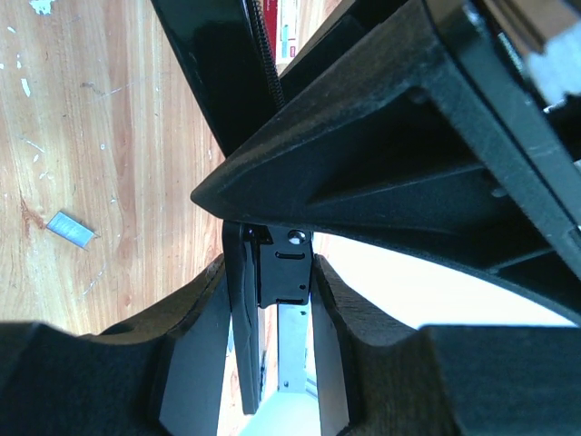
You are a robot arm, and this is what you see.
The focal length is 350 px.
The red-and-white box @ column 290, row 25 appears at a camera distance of 330 mm.
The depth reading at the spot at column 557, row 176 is 64 mm.
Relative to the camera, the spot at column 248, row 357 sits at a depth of 162 mm.
